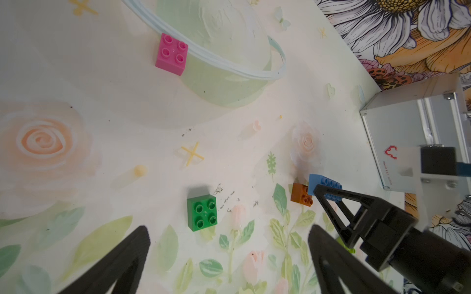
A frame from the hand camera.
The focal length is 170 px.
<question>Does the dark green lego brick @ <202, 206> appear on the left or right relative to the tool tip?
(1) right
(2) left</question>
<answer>(2)</answer>
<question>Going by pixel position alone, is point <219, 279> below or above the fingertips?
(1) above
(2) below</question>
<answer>(2)</answer>
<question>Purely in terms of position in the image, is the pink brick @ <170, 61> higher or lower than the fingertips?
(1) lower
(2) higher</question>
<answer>(2)</answer>
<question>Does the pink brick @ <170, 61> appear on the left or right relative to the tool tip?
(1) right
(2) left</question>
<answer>(2)</answer>
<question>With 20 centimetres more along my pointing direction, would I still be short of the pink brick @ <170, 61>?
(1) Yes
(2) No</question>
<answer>(2)</answer>
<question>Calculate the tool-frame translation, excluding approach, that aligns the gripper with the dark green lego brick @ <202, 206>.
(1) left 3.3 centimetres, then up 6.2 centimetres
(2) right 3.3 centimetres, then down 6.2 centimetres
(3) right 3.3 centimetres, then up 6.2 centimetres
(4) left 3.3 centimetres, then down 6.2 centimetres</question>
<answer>(4)</answer>
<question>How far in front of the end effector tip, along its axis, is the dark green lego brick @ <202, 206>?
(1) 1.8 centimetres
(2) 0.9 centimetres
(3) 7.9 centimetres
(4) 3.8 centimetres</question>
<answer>(3)</answer>
